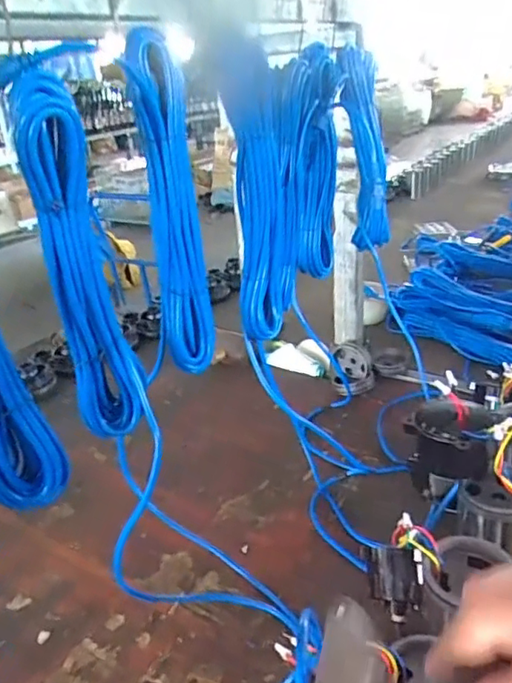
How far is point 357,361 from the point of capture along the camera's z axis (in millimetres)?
1220

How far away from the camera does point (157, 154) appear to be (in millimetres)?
536

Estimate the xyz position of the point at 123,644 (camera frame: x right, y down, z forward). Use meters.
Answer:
(-0.176, 0.402, 0.740)

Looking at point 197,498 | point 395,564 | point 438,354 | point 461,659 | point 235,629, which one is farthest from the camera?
point 438,354

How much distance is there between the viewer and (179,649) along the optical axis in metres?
0.716

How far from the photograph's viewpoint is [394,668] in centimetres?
47.6

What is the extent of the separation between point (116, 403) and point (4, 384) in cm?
17.1

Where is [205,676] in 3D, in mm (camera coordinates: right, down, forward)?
(-61, 409, 679)

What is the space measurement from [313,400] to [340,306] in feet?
0.826

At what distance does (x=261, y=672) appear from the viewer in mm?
676

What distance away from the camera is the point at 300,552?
2.792ft

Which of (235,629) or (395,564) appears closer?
(395,564)

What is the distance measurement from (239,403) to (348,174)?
21.90 inches

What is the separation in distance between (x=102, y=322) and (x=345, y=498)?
0.574m

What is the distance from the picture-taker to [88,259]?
0.500 metres

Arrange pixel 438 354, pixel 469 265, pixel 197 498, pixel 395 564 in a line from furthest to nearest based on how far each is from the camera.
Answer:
pixel 469 265 > pixel 438 354 > pixel 197 498 > pixel 395 564

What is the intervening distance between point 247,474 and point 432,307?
0.696 meters

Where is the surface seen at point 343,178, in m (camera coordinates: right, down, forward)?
(0.176, -0.329, 1.099)

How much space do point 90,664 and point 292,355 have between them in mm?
806

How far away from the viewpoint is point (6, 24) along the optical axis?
443mm

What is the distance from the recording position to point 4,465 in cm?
46.4

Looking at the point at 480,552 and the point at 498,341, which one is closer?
the point at 480,552

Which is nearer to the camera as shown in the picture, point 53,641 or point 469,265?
point 53,641
